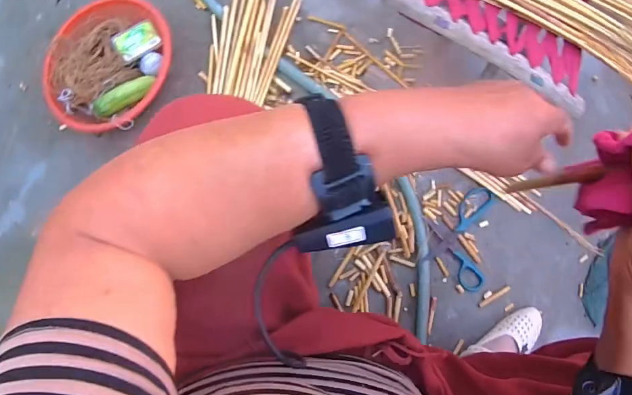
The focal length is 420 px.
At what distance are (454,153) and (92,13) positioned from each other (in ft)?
2.410

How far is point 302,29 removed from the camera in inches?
29.68

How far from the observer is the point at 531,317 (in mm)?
695

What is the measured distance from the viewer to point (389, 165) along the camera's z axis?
0.233 meters

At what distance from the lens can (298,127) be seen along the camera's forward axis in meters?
0.227

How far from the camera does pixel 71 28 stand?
0.661 meters

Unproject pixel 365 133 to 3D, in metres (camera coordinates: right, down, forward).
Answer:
(0.027, -0.034, 0.225)

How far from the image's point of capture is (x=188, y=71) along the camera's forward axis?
29.26 inches

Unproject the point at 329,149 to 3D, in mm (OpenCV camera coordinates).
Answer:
(7, -26, 226)

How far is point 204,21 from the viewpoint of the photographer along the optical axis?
29.54 inches

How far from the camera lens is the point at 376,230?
279mm

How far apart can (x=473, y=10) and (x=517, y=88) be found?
251mm

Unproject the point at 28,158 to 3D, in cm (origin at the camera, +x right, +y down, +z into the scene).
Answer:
(-62.1, -8.9, 75.1)

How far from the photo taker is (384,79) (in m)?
0.726
